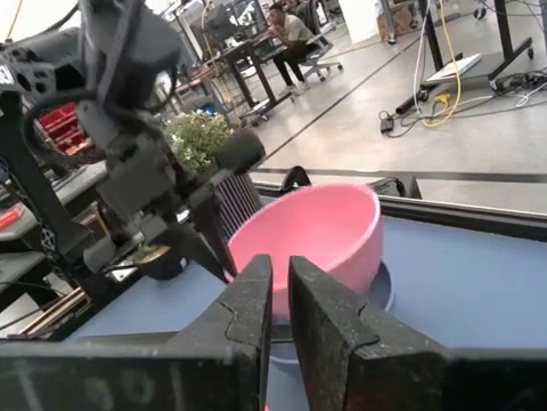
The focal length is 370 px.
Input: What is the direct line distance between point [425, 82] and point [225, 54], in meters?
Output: 2.422
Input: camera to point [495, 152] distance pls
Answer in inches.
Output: 86.4
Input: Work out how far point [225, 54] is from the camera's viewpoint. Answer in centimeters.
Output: 449.1
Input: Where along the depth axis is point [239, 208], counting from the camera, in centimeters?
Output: 66.5
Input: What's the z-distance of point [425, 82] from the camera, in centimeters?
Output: 319.2
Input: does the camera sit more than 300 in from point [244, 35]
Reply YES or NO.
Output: NO
